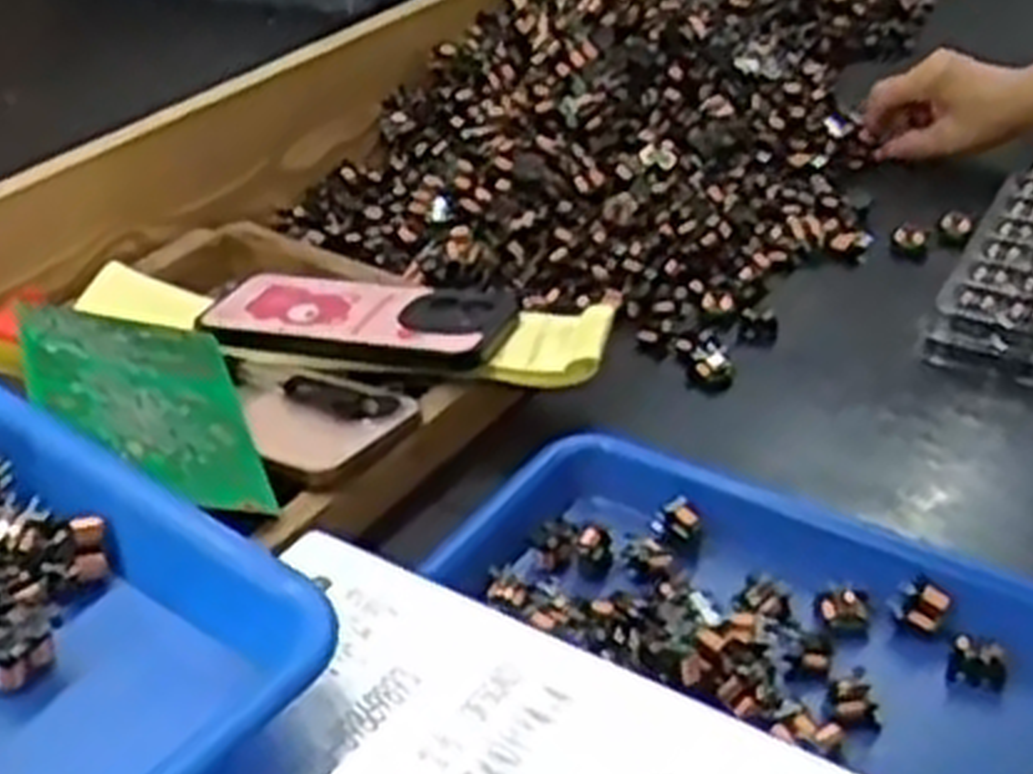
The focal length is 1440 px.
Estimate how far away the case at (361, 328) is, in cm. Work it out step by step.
Edges: (209, 309), (510, 332)
Actual size ~ 16.4 cm
Size in the image = sqrt((510 - 209)**2 + (332 - 309)**2) = 302 px
Depth = focal length * actual size / size in the image = 1440 * 16.4 / 302 = 78.2 cm
